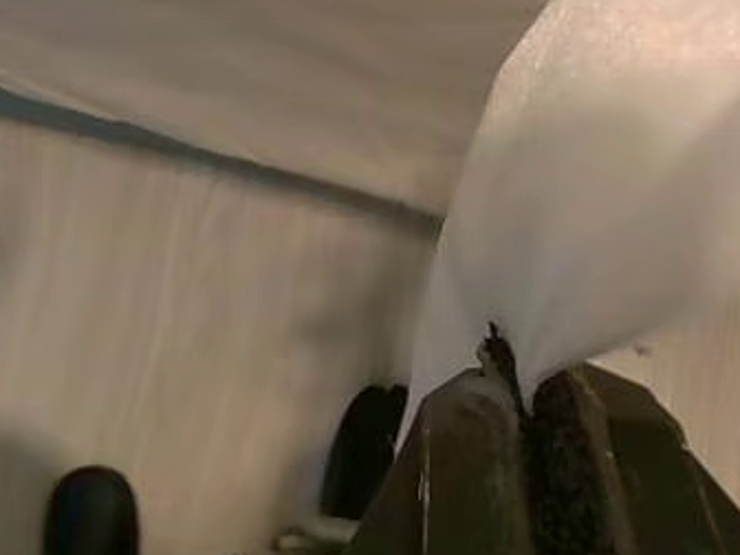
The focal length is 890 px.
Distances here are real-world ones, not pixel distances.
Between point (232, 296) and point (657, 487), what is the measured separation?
0.630 m

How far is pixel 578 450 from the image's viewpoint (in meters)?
0.071

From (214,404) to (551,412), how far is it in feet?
2.044

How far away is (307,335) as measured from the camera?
0.677 meters

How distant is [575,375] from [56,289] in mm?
681

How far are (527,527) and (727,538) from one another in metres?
0.015

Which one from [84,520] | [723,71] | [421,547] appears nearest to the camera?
[421,547]

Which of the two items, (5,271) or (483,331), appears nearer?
(483,331)

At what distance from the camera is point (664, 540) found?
6.3cm

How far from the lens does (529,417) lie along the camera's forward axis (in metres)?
0.079

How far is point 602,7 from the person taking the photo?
0.097 metres

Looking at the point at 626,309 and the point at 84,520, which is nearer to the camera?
the point at 626,309

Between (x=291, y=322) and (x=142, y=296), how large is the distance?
0.387ft

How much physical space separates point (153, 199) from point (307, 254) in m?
0.127

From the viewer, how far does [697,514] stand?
6.5cm

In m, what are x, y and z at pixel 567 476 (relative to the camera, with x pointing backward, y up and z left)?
(-0.070, -0.016, -0.016)

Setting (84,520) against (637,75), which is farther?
(84,520)

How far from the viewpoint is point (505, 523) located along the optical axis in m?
0.066

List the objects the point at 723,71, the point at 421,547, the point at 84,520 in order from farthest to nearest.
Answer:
1. the point at 84,520
2. the point at 723,71
3. the point at 421,547

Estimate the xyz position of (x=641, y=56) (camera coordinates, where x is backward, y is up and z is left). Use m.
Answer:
(-0.093, 0.023, -0.029)

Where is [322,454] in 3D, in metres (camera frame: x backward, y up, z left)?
(-0.665, -0.133, 0.035)

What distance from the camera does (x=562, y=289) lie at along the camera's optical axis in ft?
0.280

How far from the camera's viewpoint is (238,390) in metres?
0.679
